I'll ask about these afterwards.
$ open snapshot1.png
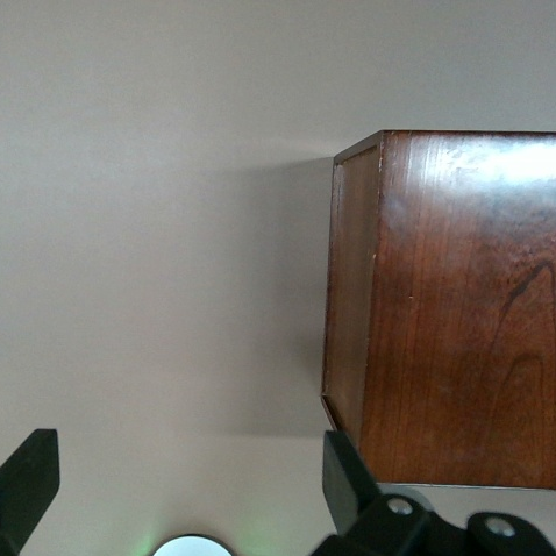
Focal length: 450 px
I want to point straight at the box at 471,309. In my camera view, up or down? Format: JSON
{"answer": "up"}
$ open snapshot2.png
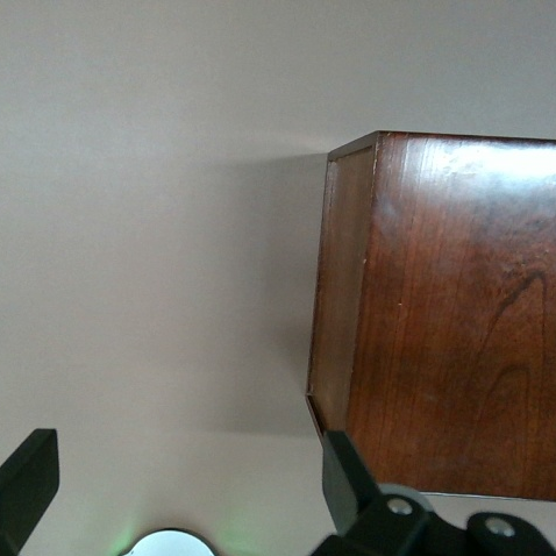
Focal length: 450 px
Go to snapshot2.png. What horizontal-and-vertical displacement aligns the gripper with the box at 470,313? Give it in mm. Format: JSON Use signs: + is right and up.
{"right_mm": 241, "up_mm": 14}
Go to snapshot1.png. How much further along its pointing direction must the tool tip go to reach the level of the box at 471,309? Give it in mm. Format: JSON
{"answer_mm": 259}
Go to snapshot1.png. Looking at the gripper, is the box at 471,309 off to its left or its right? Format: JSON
{"answer": "right"}
